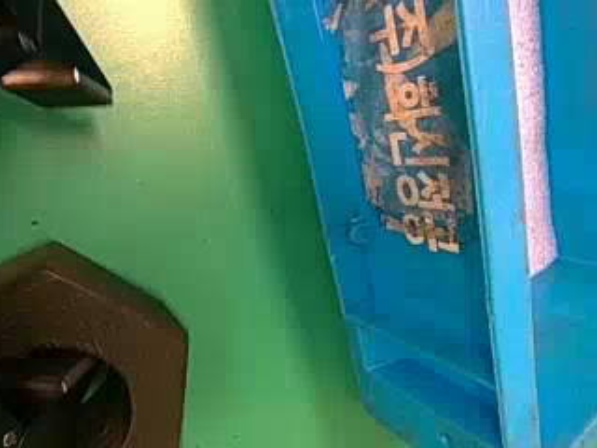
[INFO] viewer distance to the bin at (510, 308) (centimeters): 13.9
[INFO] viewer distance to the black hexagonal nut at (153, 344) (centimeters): 15.1
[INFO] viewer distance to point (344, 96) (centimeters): 18.8
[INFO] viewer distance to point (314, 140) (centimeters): 19.4
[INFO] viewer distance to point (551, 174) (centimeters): 30.6
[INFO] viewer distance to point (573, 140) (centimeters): 28.7
